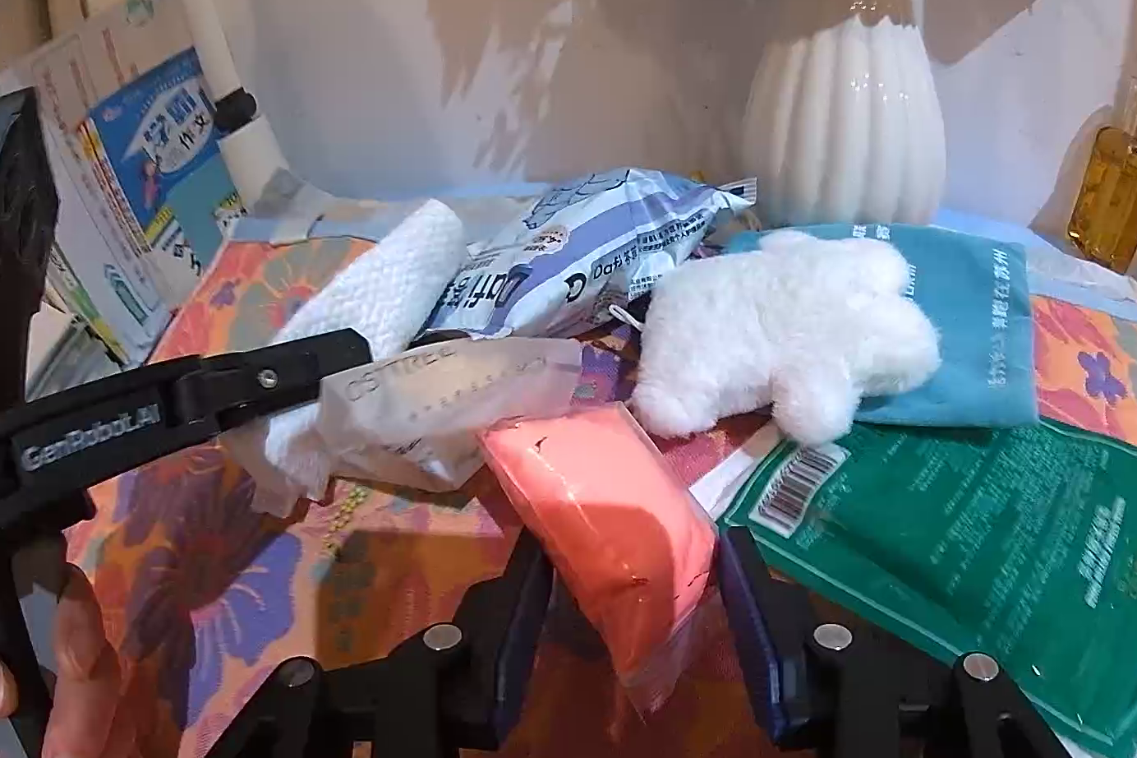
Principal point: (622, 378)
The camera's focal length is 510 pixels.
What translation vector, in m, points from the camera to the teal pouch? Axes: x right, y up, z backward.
(0.113, 0.028, -0.132)
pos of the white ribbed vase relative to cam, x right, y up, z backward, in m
(0.079, 0.100, -0.151)
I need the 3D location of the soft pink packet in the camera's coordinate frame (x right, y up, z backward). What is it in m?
(-0.004, -0.022, -0.109)
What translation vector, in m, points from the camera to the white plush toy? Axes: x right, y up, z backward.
(0.041, 0.021, -0.136)
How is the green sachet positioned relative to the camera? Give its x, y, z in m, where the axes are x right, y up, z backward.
(0.082, -0.033, -0.094)
